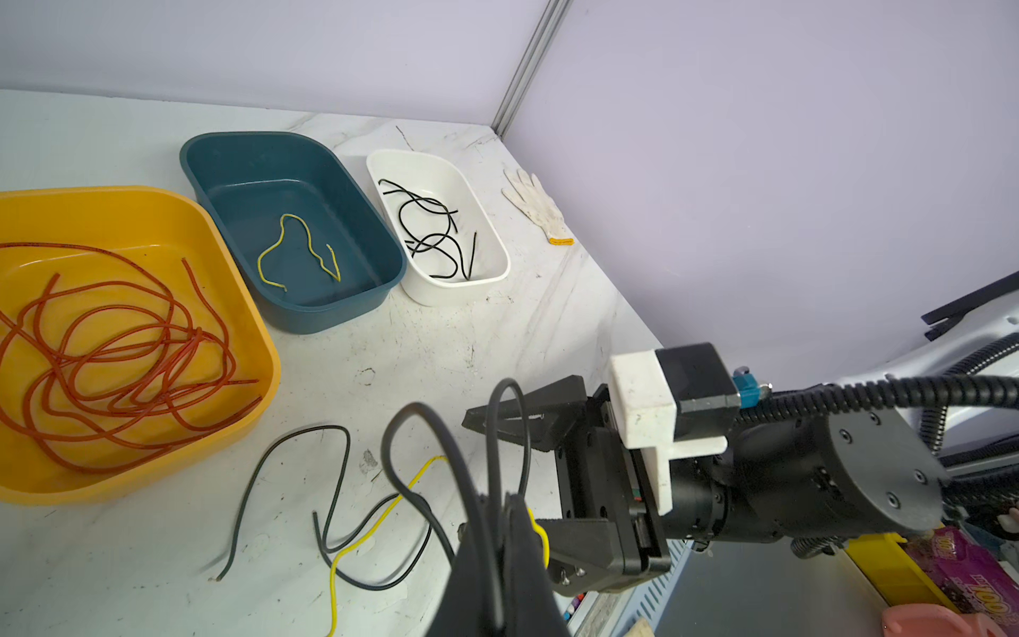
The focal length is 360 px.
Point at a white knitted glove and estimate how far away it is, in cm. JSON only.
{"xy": [532, 200], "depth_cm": 78.7}
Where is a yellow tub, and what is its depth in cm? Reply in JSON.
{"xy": [146, 224], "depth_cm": 34.7}
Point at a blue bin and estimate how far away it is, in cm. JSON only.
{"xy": [259, 175], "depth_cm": 46.0}
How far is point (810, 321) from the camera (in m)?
0.619
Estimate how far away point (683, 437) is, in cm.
15.3
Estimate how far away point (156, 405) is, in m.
0.298
